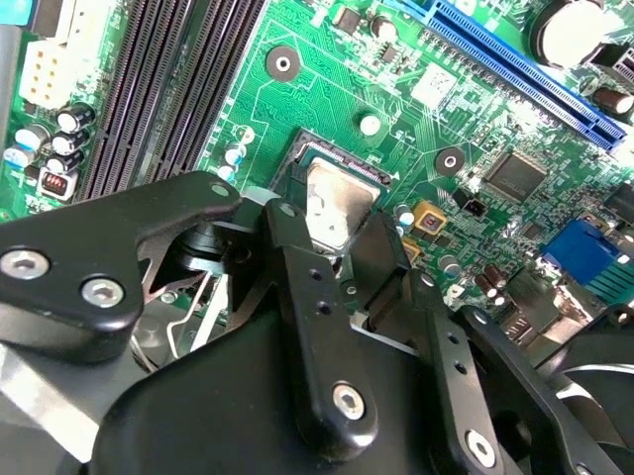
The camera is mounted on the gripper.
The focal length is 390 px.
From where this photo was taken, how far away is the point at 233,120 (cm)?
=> 14.6
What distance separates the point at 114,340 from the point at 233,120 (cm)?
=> 10.3
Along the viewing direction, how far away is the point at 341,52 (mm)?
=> 135
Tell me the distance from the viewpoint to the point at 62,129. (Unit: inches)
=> 5.3
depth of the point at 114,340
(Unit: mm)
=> 62
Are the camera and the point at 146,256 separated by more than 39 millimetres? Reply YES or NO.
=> YES
